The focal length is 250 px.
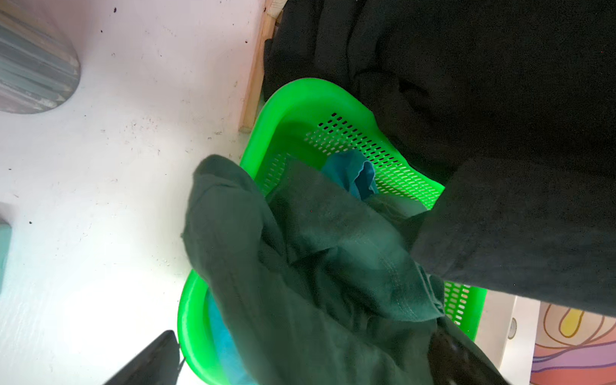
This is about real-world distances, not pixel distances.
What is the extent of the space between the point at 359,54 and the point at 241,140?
15.8 centimetres

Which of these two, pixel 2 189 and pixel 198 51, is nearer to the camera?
pixel 2 189

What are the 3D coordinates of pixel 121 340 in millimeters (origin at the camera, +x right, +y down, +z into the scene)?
(-183, 136, 240)

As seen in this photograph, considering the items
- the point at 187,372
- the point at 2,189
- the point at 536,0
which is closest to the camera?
the point at 536,0

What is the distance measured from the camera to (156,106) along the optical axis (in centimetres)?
25.7

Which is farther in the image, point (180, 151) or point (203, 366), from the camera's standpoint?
point (180, 151)

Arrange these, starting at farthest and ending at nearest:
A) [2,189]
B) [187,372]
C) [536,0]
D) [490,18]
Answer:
[187,372] → [2,189] → [490,18] → [536,0]

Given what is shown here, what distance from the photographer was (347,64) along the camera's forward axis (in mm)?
288

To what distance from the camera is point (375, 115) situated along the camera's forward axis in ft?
0.855

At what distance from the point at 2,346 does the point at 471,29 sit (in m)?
0.440

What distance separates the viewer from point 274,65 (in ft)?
0.916

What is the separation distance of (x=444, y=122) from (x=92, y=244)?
33.4 cm

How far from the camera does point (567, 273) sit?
0.394 feet

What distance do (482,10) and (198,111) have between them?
0.260m

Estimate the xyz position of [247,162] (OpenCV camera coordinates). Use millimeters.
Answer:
(-48, -22, 203)

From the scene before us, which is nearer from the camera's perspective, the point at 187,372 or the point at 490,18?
the point at 490,18

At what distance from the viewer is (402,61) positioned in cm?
25.8

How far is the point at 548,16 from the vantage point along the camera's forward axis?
15.2cm

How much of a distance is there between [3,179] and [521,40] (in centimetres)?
39.7

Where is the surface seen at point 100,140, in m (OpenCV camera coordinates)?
(-0.196, -0.046, 0.235)

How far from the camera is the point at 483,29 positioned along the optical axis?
0.609 ft

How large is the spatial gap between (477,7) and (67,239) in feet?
1.230

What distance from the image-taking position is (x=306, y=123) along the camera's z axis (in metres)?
0.280
